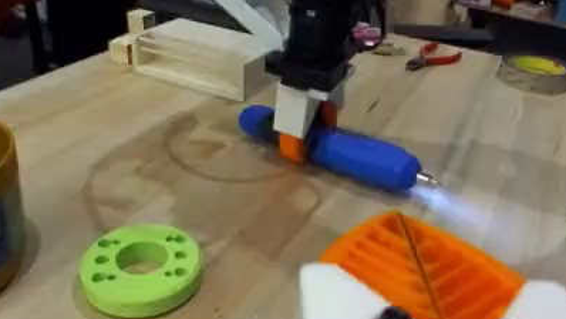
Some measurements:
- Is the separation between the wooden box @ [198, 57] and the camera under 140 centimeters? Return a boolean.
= True
